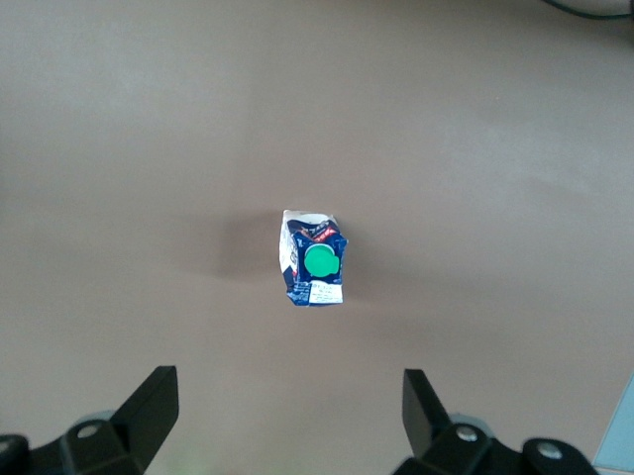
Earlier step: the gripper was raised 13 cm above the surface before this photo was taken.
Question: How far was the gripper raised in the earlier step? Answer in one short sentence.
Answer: The gripper was raised 13 cm.

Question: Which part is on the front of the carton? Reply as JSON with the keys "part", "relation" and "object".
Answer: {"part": "round green cap", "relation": "on", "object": "carton"}

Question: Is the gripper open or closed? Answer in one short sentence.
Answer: The gripper is open.

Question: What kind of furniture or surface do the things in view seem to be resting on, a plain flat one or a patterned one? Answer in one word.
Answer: Plain

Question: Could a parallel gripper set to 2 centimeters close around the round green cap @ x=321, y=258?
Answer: no

